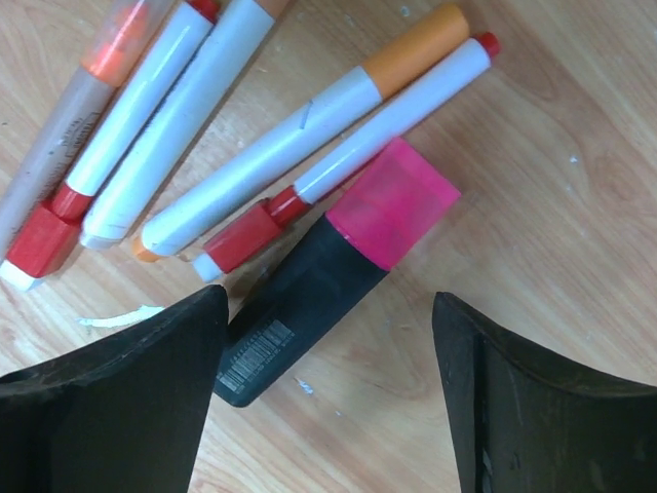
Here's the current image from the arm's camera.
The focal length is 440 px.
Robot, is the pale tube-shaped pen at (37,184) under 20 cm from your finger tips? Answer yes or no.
yes
